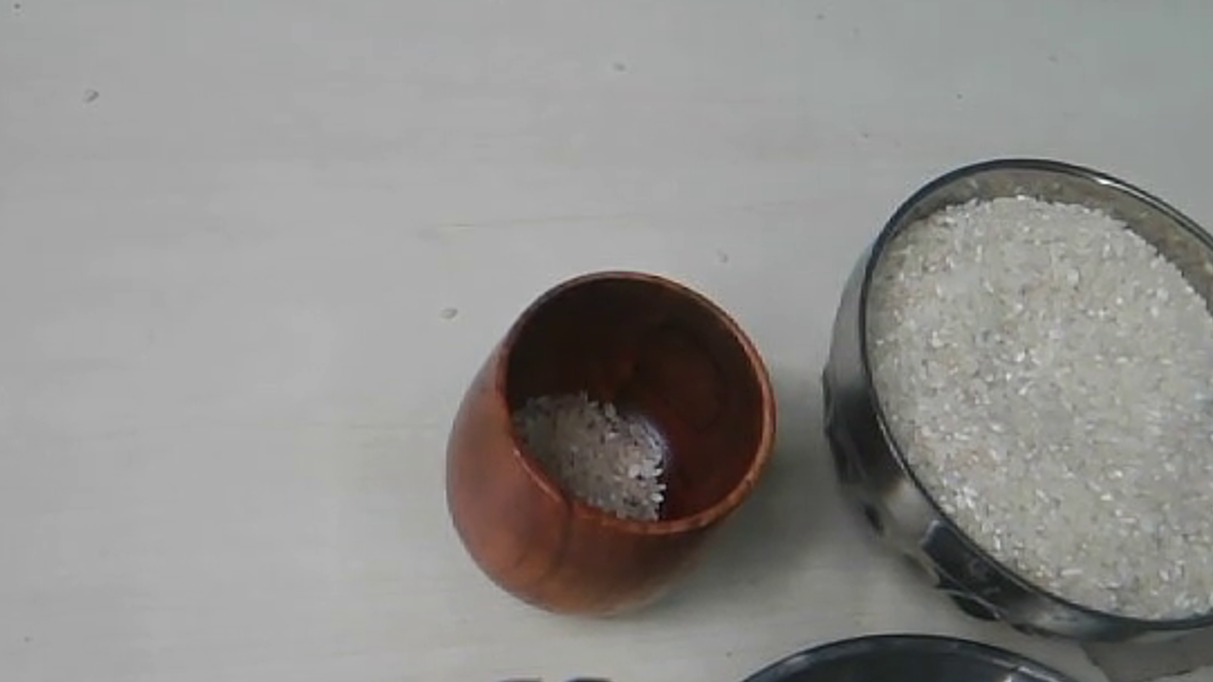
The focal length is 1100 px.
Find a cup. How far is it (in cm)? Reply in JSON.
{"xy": [498, 499], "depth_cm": 24.7}
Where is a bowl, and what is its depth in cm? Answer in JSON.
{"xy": [850, 431], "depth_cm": 28.9}
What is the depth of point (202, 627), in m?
0.284
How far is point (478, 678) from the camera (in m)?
0.294
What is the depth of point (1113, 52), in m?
0.449
